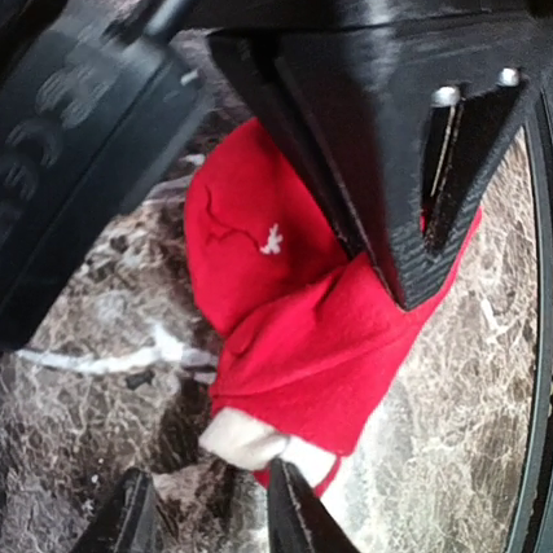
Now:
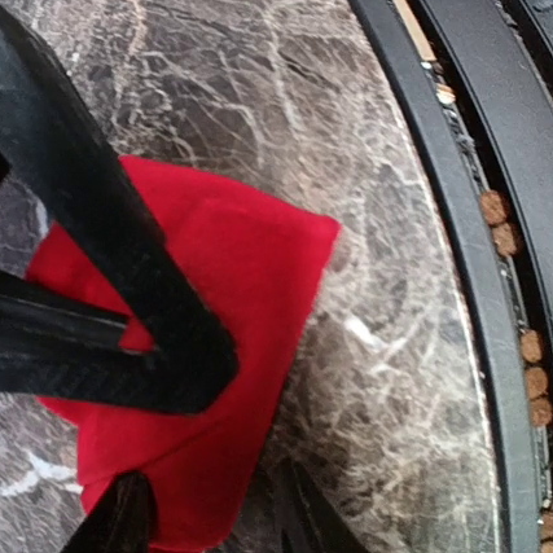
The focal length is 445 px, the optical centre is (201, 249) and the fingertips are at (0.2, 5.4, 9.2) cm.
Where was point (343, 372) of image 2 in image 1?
[474, 335]
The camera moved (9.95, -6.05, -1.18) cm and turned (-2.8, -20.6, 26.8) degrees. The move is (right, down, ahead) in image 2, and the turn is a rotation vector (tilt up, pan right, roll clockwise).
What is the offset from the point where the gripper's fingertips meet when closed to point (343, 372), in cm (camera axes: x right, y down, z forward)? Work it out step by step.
In image 1: (474, 335)
Lens distortion: too large to triangulate
Depth by eye ≈ 10.1 cm
Right of the camera ≈ 3.4 cm
Down from the camera ≈ 3.0 cm
Offset = (right, down, depth) − fingertips = (3.4, 3.0, 10.1) − (0.2, 5.4, 9.2) = (3.2, -2.4, 0.9) cm
If I closed now, would that point be between the fingertips? no
